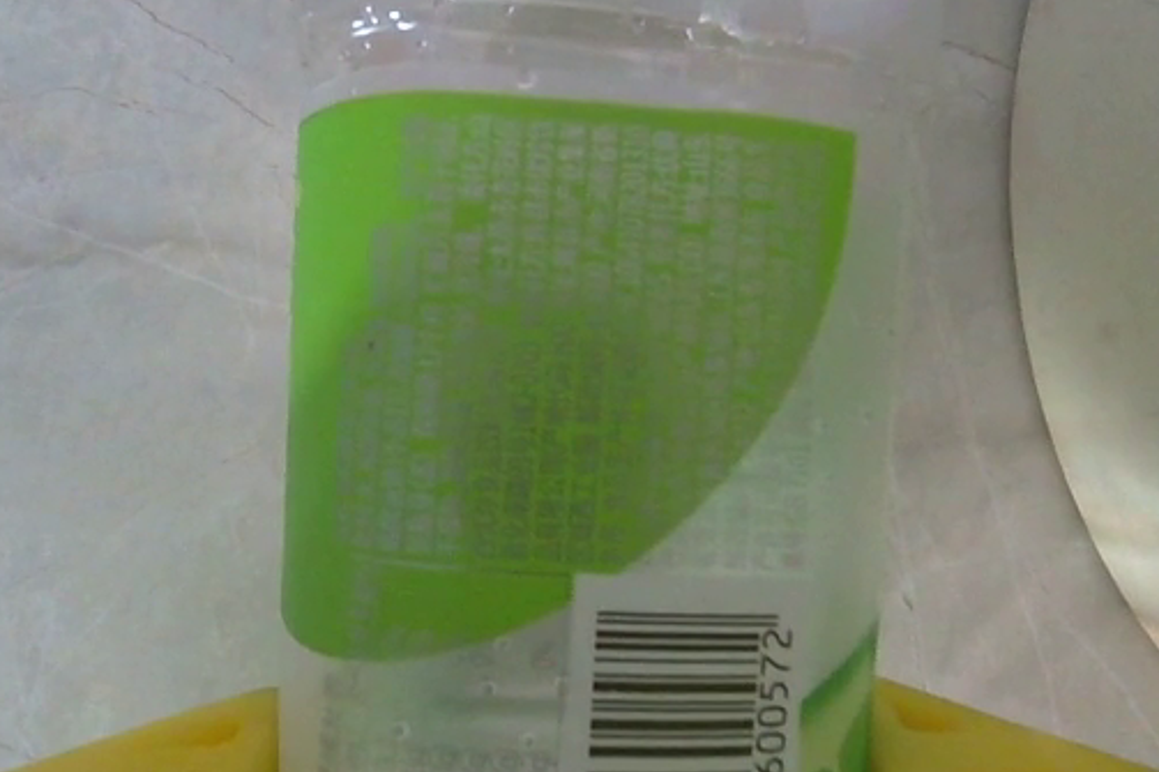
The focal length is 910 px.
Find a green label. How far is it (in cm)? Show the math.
Pixel: (561, 303)
Endpoints: (557, 609), (578, 102)
Apparent span = √((578 − 557)² + (609 − 102)²) = 507 px
Real span ≈ 3.8 cm
Distance from the camera = focal length × real span ÷ apparent span = 910 × 3.8 ÷ 507 = 6.8 cm
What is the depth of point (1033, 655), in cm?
13.6
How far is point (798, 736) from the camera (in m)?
0.07
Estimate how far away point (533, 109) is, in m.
0.07
